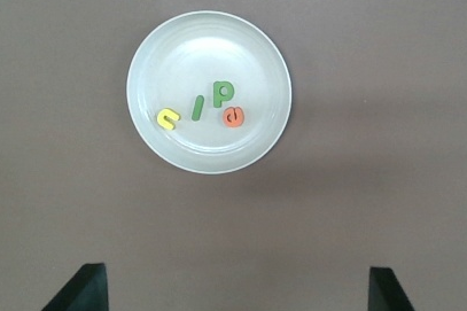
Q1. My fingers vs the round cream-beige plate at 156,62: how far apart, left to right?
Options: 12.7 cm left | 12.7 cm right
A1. 12.7 cm left

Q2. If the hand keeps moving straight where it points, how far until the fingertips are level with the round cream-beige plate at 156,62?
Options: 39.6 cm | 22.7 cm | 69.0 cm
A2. 39.6 cm

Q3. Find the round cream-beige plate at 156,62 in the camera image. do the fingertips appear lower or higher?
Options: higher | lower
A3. lower

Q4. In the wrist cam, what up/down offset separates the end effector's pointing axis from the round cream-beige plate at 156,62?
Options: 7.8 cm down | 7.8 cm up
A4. 7.8 cm up

